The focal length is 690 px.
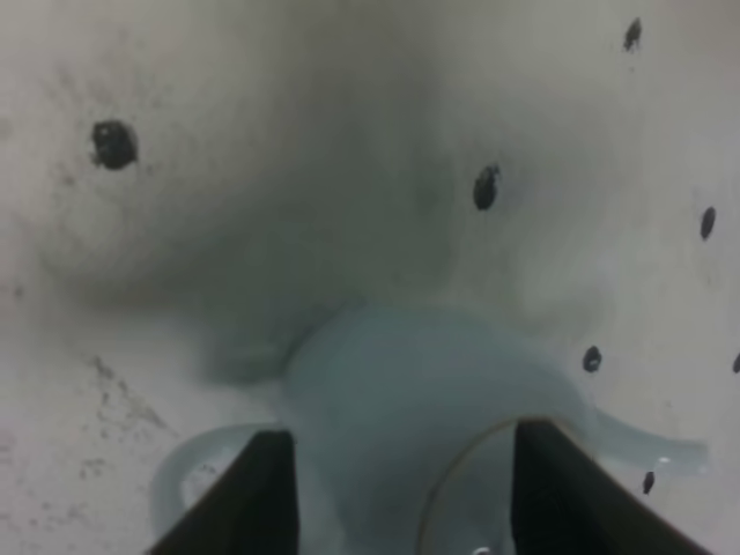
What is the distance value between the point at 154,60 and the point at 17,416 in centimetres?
8.6

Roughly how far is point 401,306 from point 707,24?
0.485 feet

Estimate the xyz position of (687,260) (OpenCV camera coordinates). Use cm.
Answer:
(12.2, -0.8, 27.1)

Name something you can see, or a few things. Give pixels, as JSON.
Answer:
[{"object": "teapot", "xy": [393, 382]}]

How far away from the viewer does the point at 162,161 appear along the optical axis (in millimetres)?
161

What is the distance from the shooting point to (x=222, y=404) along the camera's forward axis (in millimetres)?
186

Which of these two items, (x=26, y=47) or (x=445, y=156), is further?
(x=445, y=156)

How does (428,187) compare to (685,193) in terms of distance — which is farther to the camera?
(685,193)

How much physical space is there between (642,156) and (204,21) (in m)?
0.157

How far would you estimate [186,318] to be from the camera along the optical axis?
0.174 meters

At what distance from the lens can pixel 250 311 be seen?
183mm

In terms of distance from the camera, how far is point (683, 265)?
270 mm

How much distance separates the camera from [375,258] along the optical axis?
19.8cm

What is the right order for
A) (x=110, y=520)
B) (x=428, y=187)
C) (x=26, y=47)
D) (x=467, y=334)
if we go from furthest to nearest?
(x=467, y=334) → (x=428, y=187) → (x=26, y=47) → (x=110, y=520)

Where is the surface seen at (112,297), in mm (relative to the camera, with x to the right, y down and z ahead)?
(-60, 4, 164)

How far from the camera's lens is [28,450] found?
0.540 ft

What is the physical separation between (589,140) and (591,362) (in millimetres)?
82

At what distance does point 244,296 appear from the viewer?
0.593 feet
